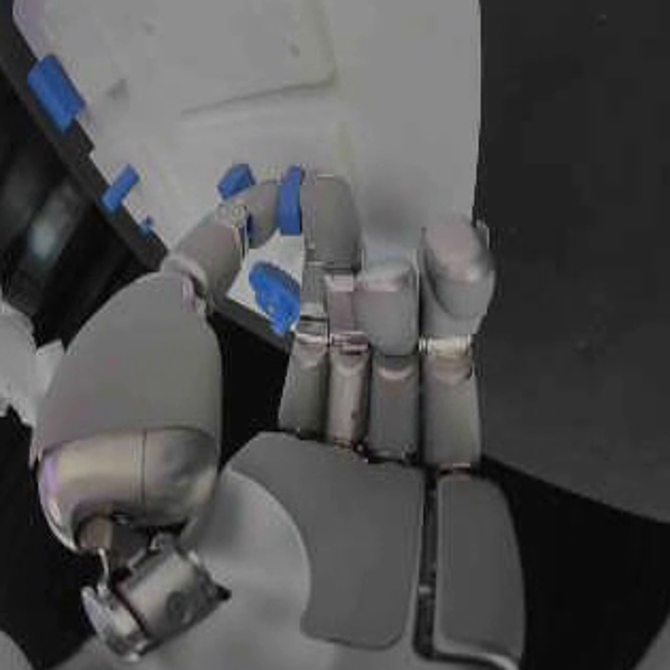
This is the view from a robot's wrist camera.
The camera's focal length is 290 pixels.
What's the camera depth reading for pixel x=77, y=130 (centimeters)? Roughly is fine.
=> 23cm
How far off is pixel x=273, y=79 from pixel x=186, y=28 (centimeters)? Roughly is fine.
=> 5cm
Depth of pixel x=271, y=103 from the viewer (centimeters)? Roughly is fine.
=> 10cm
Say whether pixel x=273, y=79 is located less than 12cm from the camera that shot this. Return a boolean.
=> true
